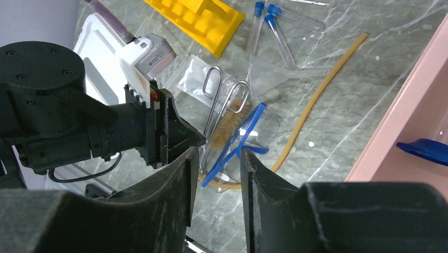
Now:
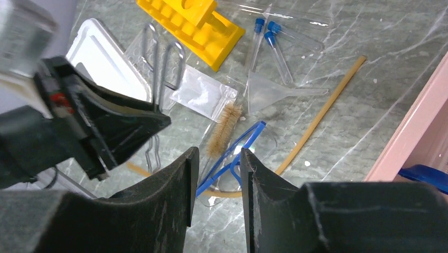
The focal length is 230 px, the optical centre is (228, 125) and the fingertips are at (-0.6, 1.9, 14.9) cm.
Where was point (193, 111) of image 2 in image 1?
[197, 100]
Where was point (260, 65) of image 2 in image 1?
[262, 49]
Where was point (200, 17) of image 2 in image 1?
[199, 3]
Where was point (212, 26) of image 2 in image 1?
[212, 12]
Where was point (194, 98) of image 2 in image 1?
[199, 87]
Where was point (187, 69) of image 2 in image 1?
[191, 58]
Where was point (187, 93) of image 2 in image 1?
[192, 82]
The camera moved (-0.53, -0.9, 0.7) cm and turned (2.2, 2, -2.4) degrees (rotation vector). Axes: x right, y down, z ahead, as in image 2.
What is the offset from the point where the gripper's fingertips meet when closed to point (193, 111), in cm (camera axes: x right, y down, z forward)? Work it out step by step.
Match in image 1: (197, 100)
Lens distortion: small
Corrected for the turn = (197, 100) rotated by (-2.2, -2, 2.4) degrees = (190, 107)
Disparity in y = 107 - 111 = -4 px, too small to triangulate
Depth ≈ 39.1 cm
Right of the camera = (x - centre x) · depth / focal length = (193 - 228) · 39.1 / 230 = -6.0 cm
Down from the camera = (y - centre y) · depth / focal length = (111 - 125) · 39.1 / 230 = -2.4 cm
From the fingertips = (right, down, depth) - fingertips = (-6.0, -2.4, 39.1) - (-0.6, 1.9, 14.9) = (-5.4, -4.3, 24.2) cm
Would closing now pinch that exact spot? no
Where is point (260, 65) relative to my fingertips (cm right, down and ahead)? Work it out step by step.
Match in image 1: (262, 49)
Lens distortion: small
Corrected for the turn = (262, 49) rotated by (-2.2, -2, 2.4) degrees = (256, 60)
Disparity in y = 60 - 65 = -5 px, too small to triangulate
Depth ≈ 34.2 cm
Right of the camera ≈ 4.9 cm
Down from the camera ≈ -9.0 cm
From the fingertips = (right, down, depth) - fingertips = (4.9, -9.0, 34.2) - (-0.6, 1.9, 14.9) = (5.5, -10.9, 19.3) cm
Would closing now pinch that exact spot? no
